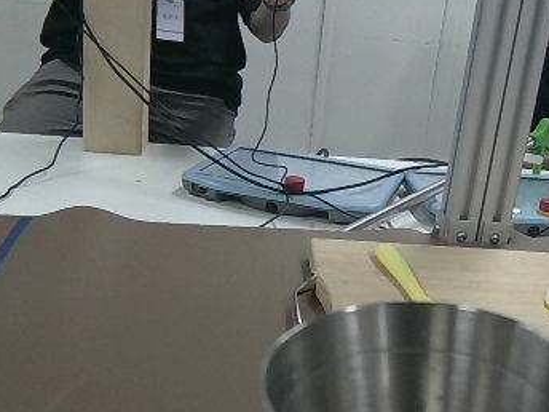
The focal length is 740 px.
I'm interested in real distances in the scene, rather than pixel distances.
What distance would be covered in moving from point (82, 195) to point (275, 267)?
520 millimetres

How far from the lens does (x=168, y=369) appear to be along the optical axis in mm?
446

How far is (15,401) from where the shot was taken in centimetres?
40.7

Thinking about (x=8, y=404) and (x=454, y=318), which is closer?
(x=454, y=318)

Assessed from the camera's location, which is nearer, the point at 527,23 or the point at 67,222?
the point at 527,23

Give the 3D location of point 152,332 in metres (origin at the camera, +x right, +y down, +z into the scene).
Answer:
(-0.078, 0.082, 0.487)

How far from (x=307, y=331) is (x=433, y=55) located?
2.50 metres

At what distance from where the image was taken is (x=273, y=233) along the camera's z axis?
67.2 cm

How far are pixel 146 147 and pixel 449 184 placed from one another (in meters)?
0.75

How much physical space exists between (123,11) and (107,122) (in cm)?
17.7

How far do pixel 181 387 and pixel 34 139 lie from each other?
37.95 inches

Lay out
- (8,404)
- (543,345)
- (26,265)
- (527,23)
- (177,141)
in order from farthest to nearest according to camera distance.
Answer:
(177,141) > (527,23) > (26,265) > (8,404) > (543,345)

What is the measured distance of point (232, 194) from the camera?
1043 mm

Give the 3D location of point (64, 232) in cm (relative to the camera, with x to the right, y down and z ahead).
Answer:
(-17.3, 2.2, 63.9)

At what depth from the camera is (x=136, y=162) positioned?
3.999 ft

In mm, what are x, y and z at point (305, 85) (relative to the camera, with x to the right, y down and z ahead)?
(107, -413, 2547)

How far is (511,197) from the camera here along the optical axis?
2.156ft

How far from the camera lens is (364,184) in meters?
1.09

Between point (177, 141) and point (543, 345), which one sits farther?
point (177, 141)

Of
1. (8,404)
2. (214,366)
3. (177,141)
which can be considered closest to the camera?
(8,404)

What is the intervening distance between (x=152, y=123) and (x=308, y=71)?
3.660ft

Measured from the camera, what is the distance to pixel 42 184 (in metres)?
1.08

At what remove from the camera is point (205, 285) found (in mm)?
560
